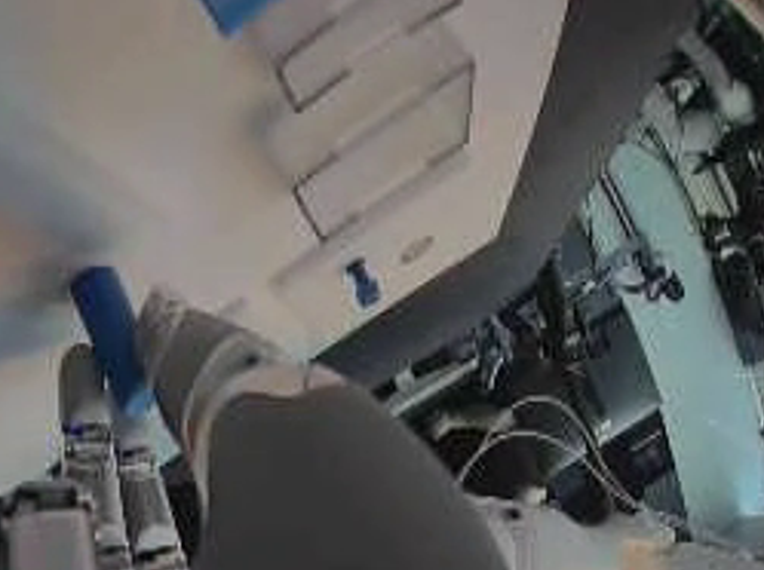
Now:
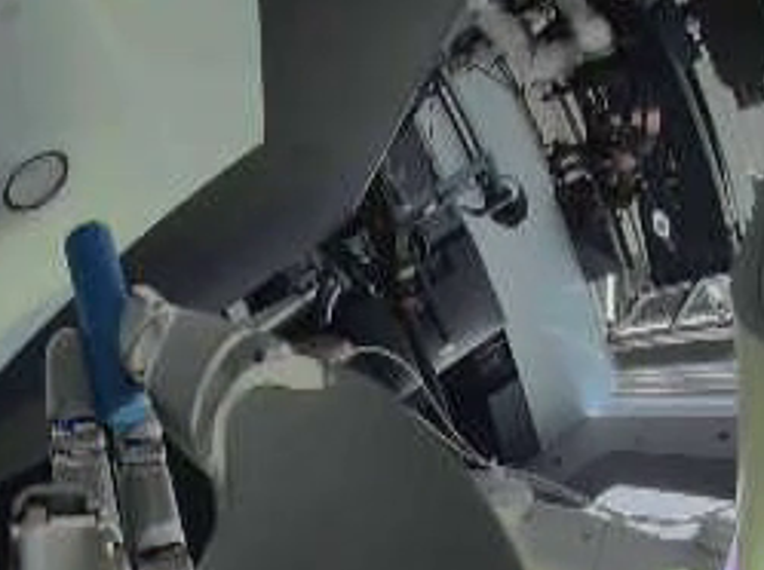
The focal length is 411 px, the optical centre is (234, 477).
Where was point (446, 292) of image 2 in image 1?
[604, 370]
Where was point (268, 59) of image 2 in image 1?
[511, 196]
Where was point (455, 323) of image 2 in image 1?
[614, 400]
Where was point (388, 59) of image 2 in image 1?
[568, 187]
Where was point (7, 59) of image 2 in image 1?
[438, 194]
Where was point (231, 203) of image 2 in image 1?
[465, 274]
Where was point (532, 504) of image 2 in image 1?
[674, 542]
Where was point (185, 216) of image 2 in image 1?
[443, 278]
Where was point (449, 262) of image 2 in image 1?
[607, 339]
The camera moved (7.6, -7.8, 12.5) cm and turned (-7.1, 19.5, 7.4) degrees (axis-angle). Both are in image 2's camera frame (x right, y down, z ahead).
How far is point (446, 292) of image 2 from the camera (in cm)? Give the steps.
Match in image 1: (604, 370)
Lens distortion: too large to triangulate
Estimated depth ≈ 125.0 cm
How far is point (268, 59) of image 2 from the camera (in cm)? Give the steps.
Match in image 1: (511, 196)
Lens distortion: too large to triangulate
Estimated depth ≈ 12.9 cm
